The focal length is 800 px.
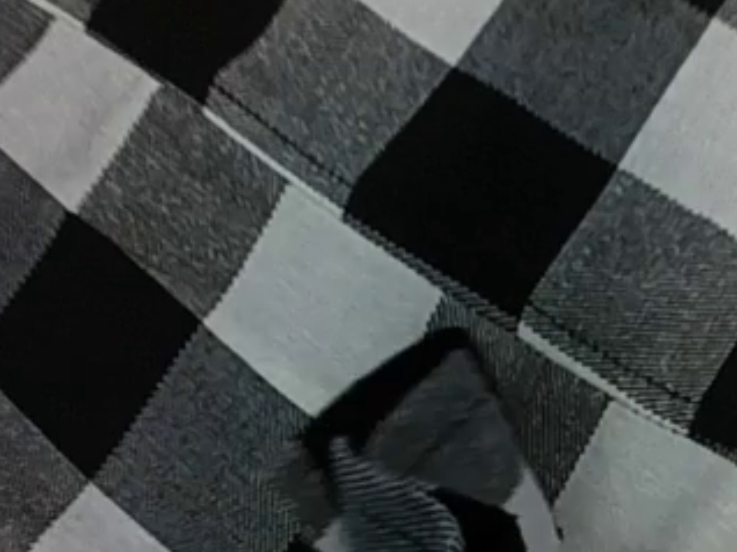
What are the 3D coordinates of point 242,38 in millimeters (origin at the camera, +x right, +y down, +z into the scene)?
(-29, -53, 173)

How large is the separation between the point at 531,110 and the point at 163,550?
0.380ft

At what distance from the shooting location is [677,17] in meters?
0.163

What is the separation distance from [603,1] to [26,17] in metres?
0.138

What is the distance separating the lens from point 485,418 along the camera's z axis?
0.135 meters

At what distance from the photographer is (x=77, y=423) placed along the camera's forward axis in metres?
0.157

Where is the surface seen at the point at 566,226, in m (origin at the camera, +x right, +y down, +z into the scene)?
(0.039, -0.010, 0.155)

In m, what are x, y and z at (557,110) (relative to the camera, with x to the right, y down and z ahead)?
(0.038, -0.035, 0.161)

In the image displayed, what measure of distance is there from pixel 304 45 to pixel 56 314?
0.078 metres

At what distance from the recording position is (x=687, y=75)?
0.525 ft

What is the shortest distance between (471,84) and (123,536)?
0.381 ft

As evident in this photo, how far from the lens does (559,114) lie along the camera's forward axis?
0.161 m

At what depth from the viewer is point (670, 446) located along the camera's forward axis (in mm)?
143

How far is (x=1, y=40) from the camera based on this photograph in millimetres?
182

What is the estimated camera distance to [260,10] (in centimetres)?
17.4

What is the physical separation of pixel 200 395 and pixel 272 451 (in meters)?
0.018

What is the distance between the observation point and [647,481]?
14.3 cm

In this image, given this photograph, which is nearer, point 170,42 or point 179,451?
point 179,451

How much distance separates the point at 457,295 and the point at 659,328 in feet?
0.131

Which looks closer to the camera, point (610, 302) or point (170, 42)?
point (610, 302)

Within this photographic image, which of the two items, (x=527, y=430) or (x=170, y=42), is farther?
(x=170, y=42)
